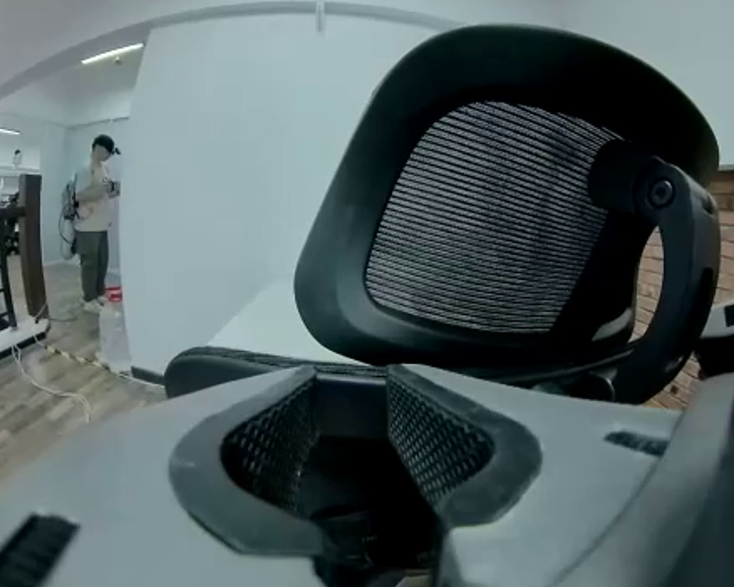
The spot at pixel (x=334, y=17) appears at a camera distance of 30.8 inches.
Measured point to point, the spot at pixel (x=186, y=223) and the spot at pixel (x=183, y=282) are 12.1 inches apart.
The camera is separated from the spot at pixel (x=258, y=200) by 41.3 inches.
The straight-line distance between the spot at pixel (x=334, y=17) and the spot at pixel (x=155, y=168) is 47.4 inches.
distance from the spot at pixel (x=116, y=289) to the spot at pixel (x=146, y=267) is roughly 13.4 inches
The spot at pixel (x=155, y=168) appears at a camera distance of 36.8 inches.
